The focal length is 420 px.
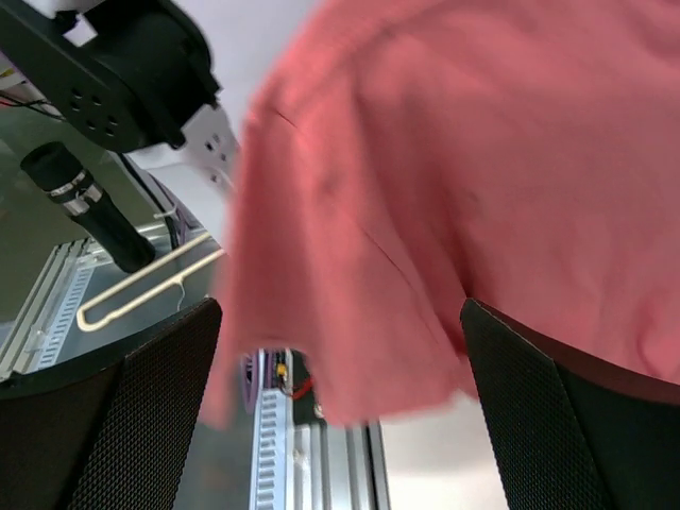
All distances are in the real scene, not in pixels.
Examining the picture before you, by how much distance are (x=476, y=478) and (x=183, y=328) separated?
0.387 metres

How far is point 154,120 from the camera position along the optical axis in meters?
0.261

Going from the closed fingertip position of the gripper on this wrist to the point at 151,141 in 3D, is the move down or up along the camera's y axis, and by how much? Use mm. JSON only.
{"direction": "up", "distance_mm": 95}

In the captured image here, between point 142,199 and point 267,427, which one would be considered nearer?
point 267,427

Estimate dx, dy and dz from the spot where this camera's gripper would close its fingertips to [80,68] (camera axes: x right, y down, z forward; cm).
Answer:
(-14.9, -12.4, 8.3)

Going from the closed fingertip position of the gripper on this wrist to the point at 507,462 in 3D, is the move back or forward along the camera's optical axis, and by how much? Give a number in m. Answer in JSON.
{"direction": "back", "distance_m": 0.037}

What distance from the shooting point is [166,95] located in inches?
10.40

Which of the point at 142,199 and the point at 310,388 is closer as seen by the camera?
the point at 310,388

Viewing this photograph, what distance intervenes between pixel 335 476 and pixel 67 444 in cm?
41.5

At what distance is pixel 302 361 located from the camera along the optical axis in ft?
1.742

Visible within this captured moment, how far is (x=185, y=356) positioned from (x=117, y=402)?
3.6cm

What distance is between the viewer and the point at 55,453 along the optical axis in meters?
0.068

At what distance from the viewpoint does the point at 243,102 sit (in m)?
0.596

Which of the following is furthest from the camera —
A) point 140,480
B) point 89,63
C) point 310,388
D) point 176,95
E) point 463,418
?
point 310,388

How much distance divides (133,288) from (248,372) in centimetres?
29.7

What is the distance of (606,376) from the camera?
3.24 inches

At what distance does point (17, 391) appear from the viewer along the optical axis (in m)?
0.070

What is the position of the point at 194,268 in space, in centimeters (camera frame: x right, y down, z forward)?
(-24.8, 1.7, 68.7)

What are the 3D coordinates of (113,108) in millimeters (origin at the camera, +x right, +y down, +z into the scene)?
(-140, -90, 249)

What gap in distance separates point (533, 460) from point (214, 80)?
0.296 metres

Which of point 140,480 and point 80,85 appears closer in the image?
point 140,480

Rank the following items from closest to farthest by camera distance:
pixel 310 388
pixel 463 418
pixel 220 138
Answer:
pixel 220 138 < pixel 463 418 < pixel 310 388

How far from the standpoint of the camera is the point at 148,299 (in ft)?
2.206

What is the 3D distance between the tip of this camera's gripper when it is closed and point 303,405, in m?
0.380

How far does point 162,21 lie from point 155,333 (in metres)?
0.238

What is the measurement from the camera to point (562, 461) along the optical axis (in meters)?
0.085

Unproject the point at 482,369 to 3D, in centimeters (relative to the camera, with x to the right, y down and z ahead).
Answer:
(4.4, 3.5, 13.2)
